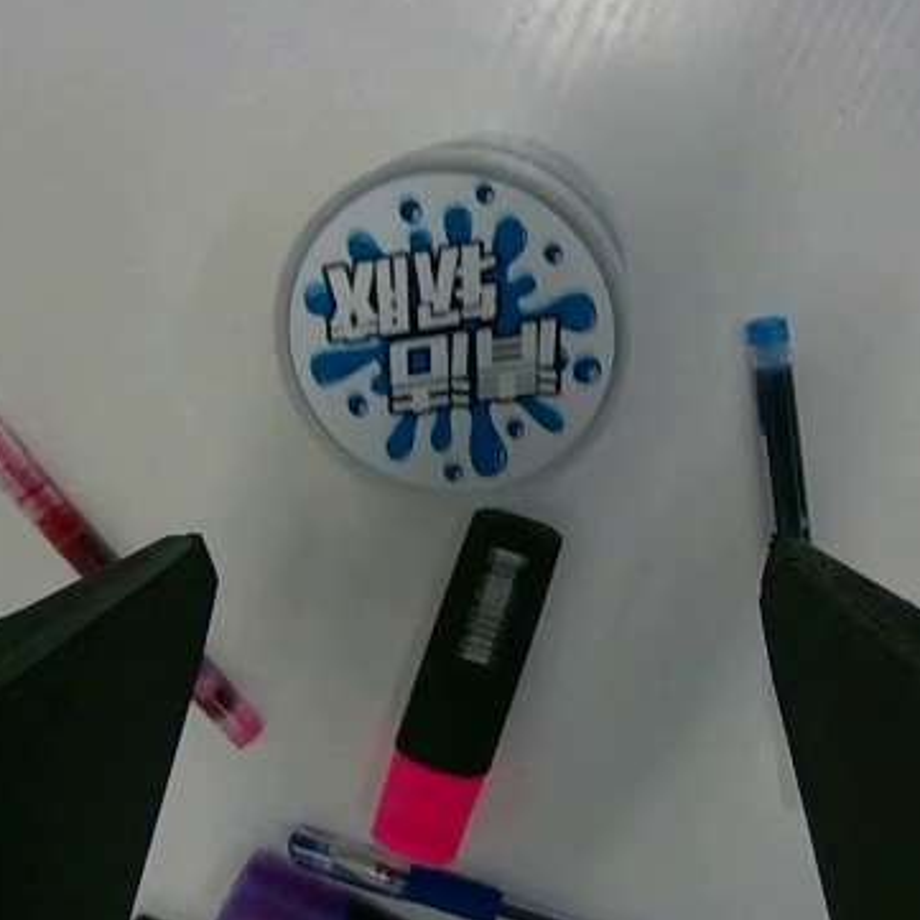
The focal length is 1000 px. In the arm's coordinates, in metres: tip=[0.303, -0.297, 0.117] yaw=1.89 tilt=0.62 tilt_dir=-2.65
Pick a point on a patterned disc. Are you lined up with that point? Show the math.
Patterned disc: pixel (449, 345)
Going straight down, the gripper lands at: (506, 489)
Gap right in the picture ≈ -0.009 m
Gap up in the picture ≈ 0.026 m
Picture right, in the arm's axes = (cos(yaw), sin(yaw)) = (cos(1.89), sin(1.89)) = (-0.314, 0.949)
Picture up, in the arm's axes = (-sin(yaw), cos(yaw)) = (-0.949, -0.314)
Move = gap right · picture right + gap up · picture up = -0.009 · (-0.314, 0.949) + 0.026 · (-0.949, -0.314) = (-0.022, -0.017) m
Target = tip + move = (0.303, -0.297) + (-0.022, -0.017) = (0.281, -0.314) m
Length of the move = √((-0.022)² + (-0.017)²) = 0.028 m
Lined up (within 0.02 m)? 0.028 ≥ 0.02, so no
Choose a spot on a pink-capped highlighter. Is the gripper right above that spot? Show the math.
Pink-capped highlighter: pixel (472, 679)
Going straight down, the gripper lands at: (506, 489)
Gap right in the picture ≈ -0.018 m
Gap up in the picture ≈ -0.073 m
Picture right, in the arm's axes = (cos(yaw), sin(yaw)) = (cos(1.89), sin(1.89)) = (-0.314, 0.949)
Picture up, in the arm's axes = (-sin(yaw), cos(yaw)) = (-0.949, -0.314)
Move = gap right · picture right + gap up · picture up = -0.018 · (-0.314, 0.949) + (-0.073) · (-0.949, -0.314) = (0.075, 0.006) m
Target = tip + move = (0.303, -0.297) + (0.075, 0.006) = (0.378, -0.291) m
Length of the move = √(0.075² + 0.006²) = 0.075 m
Lined up (within 0.02 m)? 0.075 ≥ 0.02, so no
